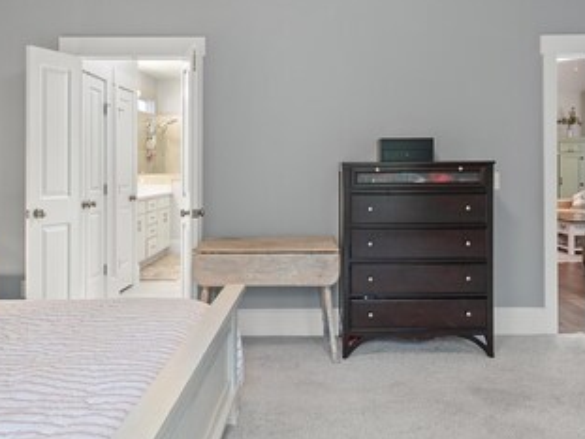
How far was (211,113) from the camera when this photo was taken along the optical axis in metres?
4.07

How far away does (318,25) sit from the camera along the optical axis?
156 inches

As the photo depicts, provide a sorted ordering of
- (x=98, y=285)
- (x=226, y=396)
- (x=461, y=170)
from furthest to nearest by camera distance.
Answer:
(x=98, y=285) → (x=461, y=170) → (x=226, y=396)

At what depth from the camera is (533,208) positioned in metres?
4.06

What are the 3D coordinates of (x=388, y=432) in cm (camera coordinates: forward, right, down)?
(277, 43, 94)

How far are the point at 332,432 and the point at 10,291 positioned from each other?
264 cm

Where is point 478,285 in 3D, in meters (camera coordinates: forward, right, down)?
(3.65, 1.14, 0.39)

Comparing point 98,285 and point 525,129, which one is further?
point 98,285

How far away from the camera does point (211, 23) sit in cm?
400

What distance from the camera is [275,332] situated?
4.18 metres

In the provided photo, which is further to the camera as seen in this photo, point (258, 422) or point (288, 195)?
point (288, 195)

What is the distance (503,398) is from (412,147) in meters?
1.55

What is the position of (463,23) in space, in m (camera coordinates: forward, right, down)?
(3.94, 1.19, -1.36)

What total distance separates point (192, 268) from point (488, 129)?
221 centimetres

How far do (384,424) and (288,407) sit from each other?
0.48 meters

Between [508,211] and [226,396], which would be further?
[508,211]

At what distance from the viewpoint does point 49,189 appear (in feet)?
12.6

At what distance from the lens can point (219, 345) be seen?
2389mm

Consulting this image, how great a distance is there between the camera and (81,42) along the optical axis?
4014 mm

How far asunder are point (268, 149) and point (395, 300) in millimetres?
1329

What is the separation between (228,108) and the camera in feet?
13.3

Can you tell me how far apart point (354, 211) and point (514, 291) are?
138 centimetres

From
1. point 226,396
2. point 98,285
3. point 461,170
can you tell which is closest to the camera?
point 226,396
